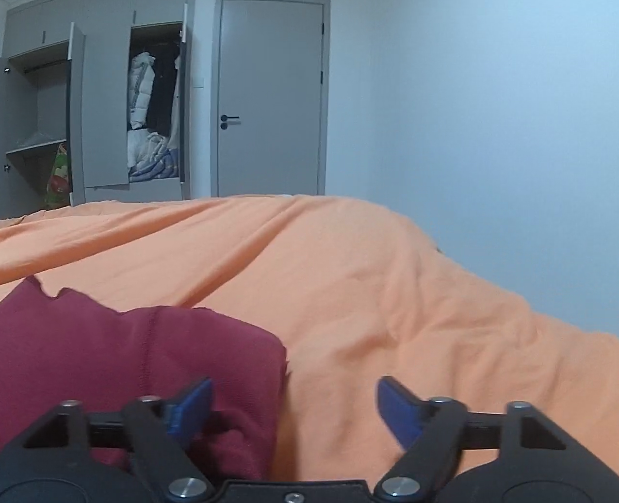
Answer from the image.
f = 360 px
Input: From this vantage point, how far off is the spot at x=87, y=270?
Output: 0.42 m
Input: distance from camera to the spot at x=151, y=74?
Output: 2.51 m
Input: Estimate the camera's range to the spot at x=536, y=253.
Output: 1.30 m
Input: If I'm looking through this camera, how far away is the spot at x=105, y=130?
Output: 2.40 m
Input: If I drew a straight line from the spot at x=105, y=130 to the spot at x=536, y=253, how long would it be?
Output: 2.90 m
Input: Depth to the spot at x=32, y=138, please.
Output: 2.59 m
